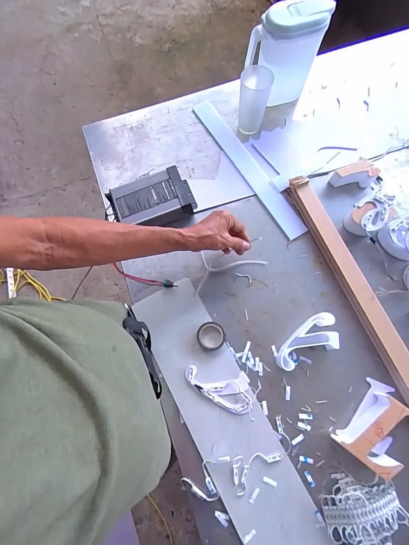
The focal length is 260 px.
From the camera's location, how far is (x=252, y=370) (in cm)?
52.7

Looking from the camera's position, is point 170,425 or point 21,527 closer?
point 21,527

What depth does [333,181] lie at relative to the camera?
2.054ft

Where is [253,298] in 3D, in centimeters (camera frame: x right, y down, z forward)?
(10.6, 5.6, 57.1)

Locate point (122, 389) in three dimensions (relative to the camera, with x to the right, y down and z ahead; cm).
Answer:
(-9.2, 13.1, 29.6)

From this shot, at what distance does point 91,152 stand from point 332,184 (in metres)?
0.61

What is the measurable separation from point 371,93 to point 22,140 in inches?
73.82

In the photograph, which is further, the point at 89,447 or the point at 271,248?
the point at 271,248

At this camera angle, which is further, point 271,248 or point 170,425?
point 271,248

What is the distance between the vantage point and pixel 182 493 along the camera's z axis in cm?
111.3

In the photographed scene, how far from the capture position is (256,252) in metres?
0.60

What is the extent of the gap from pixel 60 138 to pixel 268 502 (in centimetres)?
193.3

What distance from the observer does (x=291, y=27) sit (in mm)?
567

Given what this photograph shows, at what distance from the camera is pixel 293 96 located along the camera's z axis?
0.71 m

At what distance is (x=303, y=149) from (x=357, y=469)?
27.40 inches

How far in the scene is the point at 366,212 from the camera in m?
0.58

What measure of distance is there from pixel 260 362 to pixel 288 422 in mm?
119

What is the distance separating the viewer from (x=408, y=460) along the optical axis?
1.575 feet

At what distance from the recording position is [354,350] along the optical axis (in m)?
0.54

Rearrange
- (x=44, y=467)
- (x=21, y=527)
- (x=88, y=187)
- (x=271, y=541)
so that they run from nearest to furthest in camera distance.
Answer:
(x=21, y=527), (x=44, y=467), (x=271, y=541), (x=88, y=187)

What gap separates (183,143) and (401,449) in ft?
2.65

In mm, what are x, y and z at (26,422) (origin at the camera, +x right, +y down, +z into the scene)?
(-151, 127, 223)

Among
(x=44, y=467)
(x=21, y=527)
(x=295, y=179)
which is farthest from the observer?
(x=295, y=179)
